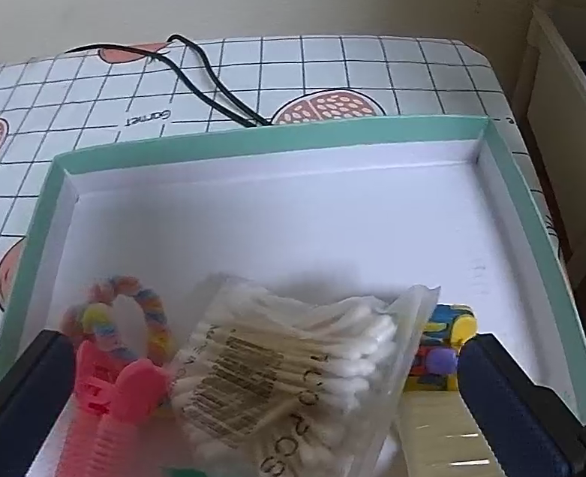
Prompt: In this picture, how far from the camera is the surface at (459, 25), in cm?
Response: 37.4

Prompt: At what distance from the camera does the surface at (350, 441) appear, in cm?
Response: 11.8

Prompt: Give me the depth of the surface at (73, 137). I need it in cm.
Response: 27.4

Prompt: depth from camera for the surface at (526, 3)
I need it in cm.
Response: 34.5

Prompt: Which has the larger distance to the camera, the surface at (452, 45) or the surface at (184, 308)?
Response: surface at (452, 45)

Prompt: How far is the surface at (526, 3) from the surface at (391, 197), in cm?
Response: 28.0

